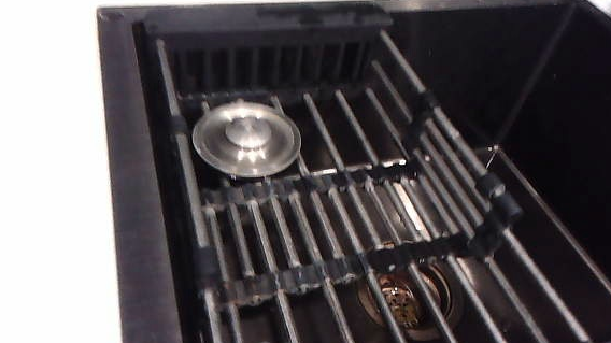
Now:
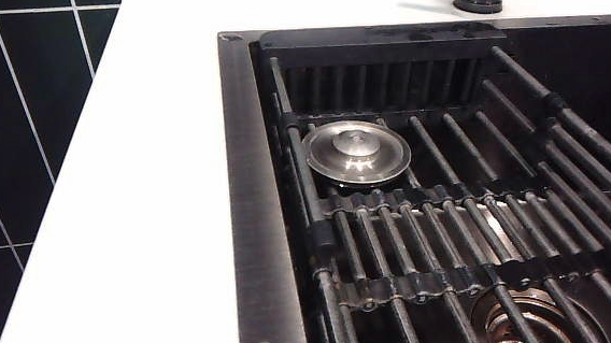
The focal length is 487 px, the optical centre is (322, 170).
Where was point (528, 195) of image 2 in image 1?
[403, 179]
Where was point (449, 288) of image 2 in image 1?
[327, 280]
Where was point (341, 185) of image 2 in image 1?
[233, 177]
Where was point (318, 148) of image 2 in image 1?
[210, 137]
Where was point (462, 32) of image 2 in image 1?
[351, 15]
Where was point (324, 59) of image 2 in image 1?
[214, 42]
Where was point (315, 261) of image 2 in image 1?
[201, 285]
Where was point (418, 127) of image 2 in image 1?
[311, 106]
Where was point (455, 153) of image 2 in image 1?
[345, 131]
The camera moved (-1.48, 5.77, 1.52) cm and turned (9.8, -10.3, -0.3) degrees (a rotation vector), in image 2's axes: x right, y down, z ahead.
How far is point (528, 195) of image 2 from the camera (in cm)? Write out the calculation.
Same point in image 1: (403, 179)
Lens distortion: small
Corrected for the turn = (403, 179) rotated by (-9.8, 10.3, 0.3) degrees = (499, 267)
Shift in y = 267 - 195 = 72 px
Pixels from centre = 267 - 170 = 97 px
Depth = (focal length × move down - pixels from centre × move ahead) / shift = (487 × 5.77 - 97 × 1.52) / 72 = (2809.99 - 147.44) / 72 = 2662.55 / 72 = 37.0 cm
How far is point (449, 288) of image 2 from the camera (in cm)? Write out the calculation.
Same point in image 1: (327, 280)
Lens distortion: small
Corrected for the turn = (327, 280) rotated by (-9.8, 10.3, 0.3) degrees = (418, 376)
Shift in y = 376 - 288 = 88 px
Pixels from centre = 376 - 170 = 206 px
Depth = (focal length × move down - pixels from centre × move ahead) / shift = (487 × 5.77 - 206 × 1.52) / 88 = (2809.99 - 313.12) / 88 = 2496.87 / 88 = 28.4 cm
